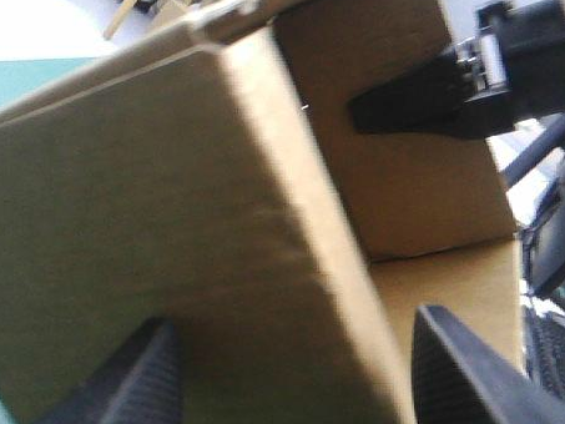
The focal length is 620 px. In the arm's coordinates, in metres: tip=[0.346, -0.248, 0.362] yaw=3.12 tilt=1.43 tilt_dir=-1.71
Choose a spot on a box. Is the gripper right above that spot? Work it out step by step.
Box: at (191, 181)
Going straight down, the gripper lands at: (228, 419)
Error right in the picture ~ -0.036 m
Error up in the picture ~ 0.005 m
Picture right, in the arm's axes = (cos(yaw), sin(yaw)) = (cos(3.12), sin(3.12)) = (-1.000, 0.022)
Picture up, in the arm's axes = (-sin(yaw), cos(yaw)) = (-0.022, -1.000)
Move = error right * picture right + error up * picture up = -0.036 * (-1.000, 0.022) + 0.005 * (-0.022, -1.000) = (0.036, -0.006) m
Goal = tip + move = (0.346, -0.248) + (0.036, -0.006) = (0.382, -0.254) m
Distance to move = sqrt(0.036**2 + (-0.006)**2) = 0.036 m
Lined up (within 0.02 m)? 0.036 >= 0.02, so no
